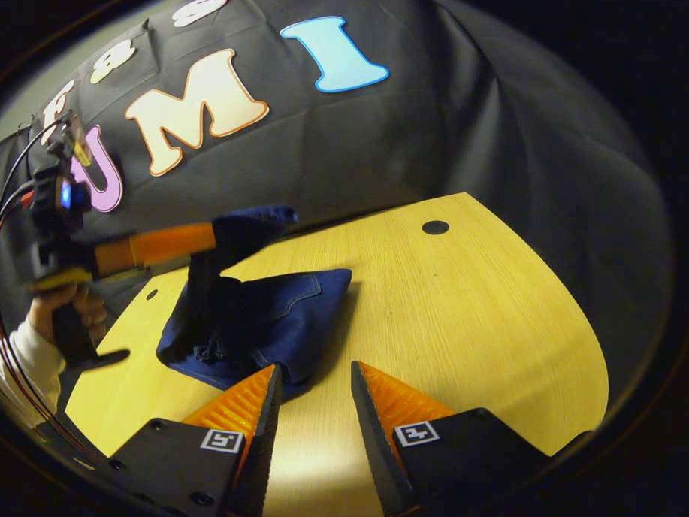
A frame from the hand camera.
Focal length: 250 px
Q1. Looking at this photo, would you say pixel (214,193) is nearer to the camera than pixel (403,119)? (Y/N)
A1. N

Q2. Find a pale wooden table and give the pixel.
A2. (469,305)

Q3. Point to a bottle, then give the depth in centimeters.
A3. not found

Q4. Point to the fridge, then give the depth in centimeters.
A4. not in frame

